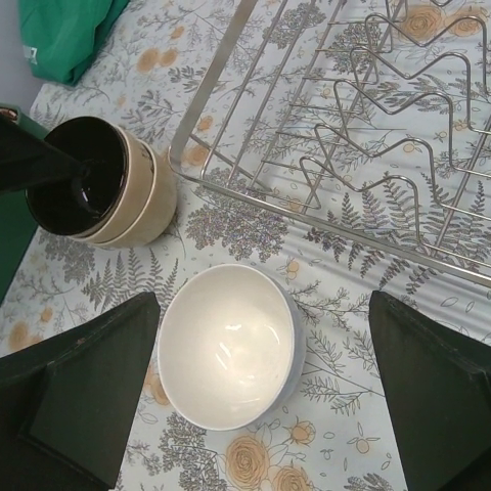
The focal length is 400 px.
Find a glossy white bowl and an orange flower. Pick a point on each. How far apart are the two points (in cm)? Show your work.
Glossy white bowl: at (230, 342), depth ≈ 34.9 cm
Orange flower: at (148, 58), depth ≈ 54.8 cm
Difference across the image ≈ 36.7 cm
Depth difference = 54.8 - 34.9 = 19.9 cm
Total distance = sqrt(difference across the image^2 + depth difference^2) = sqrt(36.7^2 + 19.9^2) = 41.7 cm
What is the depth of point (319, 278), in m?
0.338
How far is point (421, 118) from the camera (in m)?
0.336
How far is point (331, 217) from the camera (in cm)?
34.9
